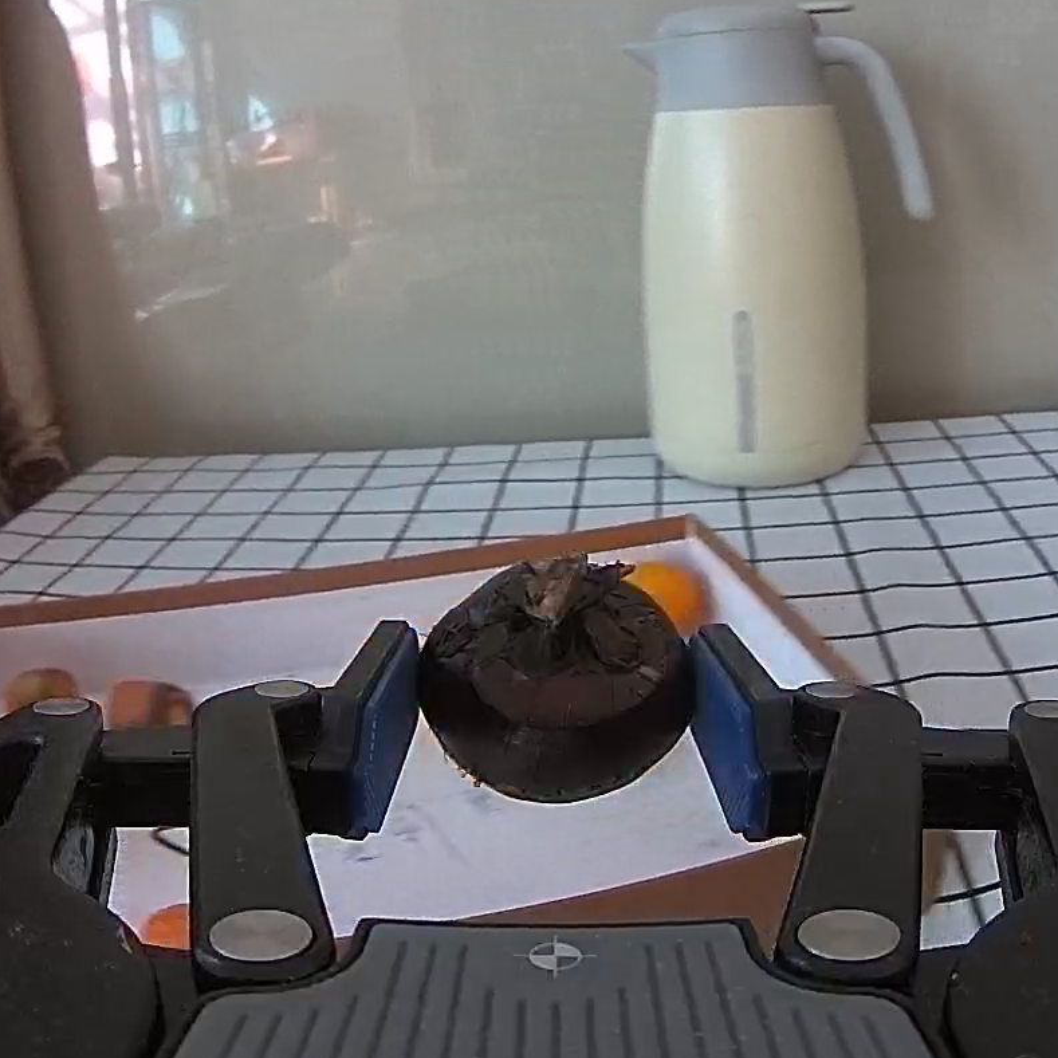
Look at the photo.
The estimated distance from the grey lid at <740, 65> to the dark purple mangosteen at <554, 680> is 18.1 in.
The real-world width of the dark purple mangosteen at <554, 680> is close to 1.5 in.
